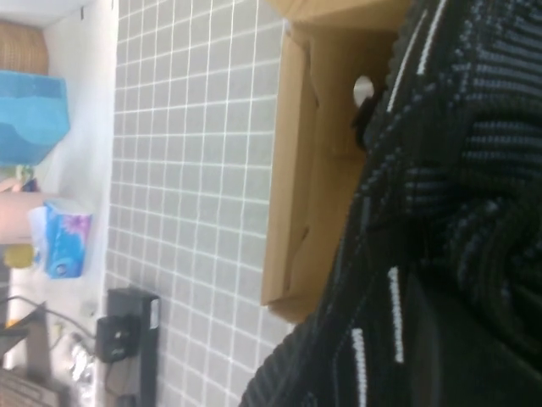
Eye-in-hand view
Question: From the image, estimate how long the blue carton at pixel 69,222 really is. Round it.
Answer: 15cm.

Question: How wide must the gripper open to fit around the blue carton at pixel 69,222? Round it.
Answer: 7cm.

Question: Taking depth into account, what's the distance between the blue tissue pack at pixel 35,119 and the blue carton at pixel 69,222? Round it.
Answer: 25cm.

